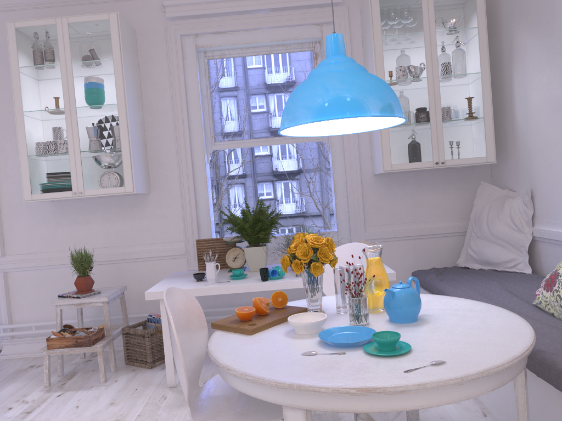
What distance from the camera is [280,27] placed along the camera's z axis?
3.90 metres

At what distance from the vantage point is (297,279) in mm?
2926

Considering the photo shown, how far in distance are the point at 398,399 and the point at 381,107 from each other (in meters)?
1.12

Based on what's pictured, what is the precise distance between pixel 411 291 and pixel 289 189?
18.1ft

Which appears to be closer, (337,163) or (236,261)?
(236,261)

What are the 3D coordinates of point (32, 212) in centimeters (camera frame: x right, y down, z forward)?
(-201, 2, 394)

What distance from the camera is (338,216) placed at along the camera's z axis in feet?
13.0

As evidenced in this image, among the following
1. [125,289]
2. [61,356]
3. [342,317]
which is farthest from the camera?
[125,289]

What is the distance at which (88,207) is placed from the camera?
12.9 ft

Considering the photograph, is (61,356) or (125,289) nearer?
(61,356)

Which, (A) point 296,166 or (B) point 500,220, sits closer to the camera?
(B) point 500,220

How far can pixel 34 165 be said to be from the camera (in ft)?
11.6

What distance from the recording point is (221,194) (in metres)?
5.22

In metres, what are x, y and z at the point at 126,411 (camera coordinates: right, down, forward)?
(-0.86, 1.12, 2.71)

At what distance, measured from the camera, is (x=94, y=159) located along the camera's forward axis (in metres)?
3.53

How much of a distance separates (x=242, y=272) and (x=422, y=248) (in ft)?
5.25

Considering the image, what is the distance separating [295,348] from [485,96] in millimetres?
2675

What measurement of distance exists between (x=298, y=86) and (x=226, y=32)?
2130 millimetres

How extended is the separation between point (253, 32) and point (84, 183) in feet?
5.81

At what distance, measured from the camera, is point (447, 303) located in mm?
2028

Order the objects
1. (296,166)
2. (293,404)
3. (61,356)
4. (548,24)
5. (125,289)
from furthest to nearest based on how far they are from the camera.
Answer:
(296,166) > (125,289) > (61,356) > (548,24) > (293,404)

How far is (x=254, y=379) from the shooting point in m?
1.38

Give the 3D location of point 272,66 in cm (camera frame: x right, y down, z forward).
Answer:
(-7, -120, 403)
